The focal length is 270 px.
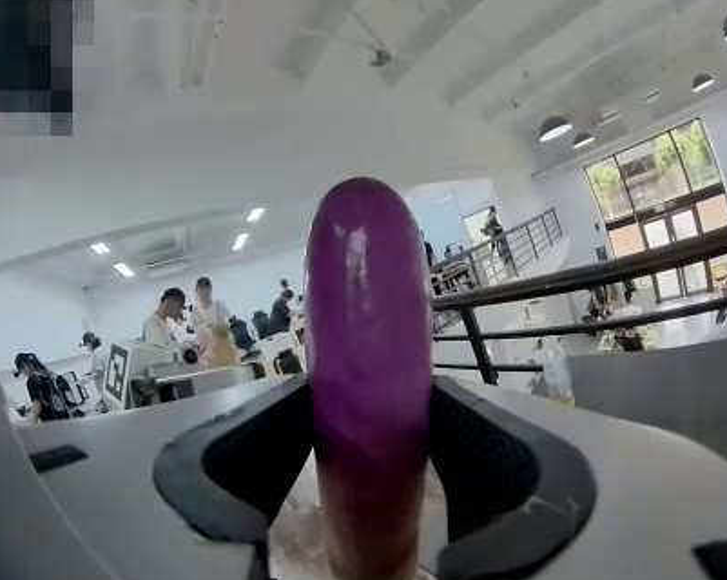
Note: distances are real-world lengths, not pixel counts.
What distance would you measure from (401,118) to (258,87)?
2089 mm

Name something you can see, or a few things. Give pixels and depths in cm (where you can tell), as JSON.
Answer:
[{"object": "glossy purple elongated eggplant", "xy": [368, 372], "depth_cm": 9.2}, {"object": "black metal railing", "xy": [662, 267]}]

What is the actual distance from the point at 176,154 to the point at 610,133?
27.998 feet

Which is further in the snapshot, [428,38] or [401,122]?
[401,122]

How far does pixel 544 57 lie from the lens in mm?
3080

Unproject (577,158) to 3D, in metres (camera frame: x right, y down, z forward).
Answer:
(5.559, -3.234, 5.450)

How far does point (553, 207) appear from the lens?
636.4cm

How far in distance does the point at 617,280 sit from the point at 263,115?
308.1 cm

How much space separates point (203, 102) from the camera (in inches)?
80.33

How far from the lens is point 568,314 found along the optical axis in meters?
6.920

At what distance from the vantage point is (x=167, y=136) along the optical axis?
188.7 cm

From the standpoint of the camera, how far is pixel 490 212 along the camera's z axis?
569.5cm

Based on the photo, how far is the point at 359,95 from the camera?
312.6cm

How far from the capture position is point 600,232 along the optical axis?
5758 millimetres

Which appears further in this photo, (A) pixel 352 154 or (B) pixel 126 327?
(B) pixel 126 327

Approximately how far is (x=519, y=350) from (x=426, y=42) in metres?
4.979

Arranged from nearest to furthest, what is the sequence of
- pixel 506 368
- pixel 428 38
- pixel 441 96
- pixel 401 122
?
pixel 506 368, pixel 428 38, pixel 401 122, pixel 441 96

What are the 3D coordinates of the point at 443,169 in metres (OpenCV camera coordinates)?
(1.255, -1.871, 3.922)
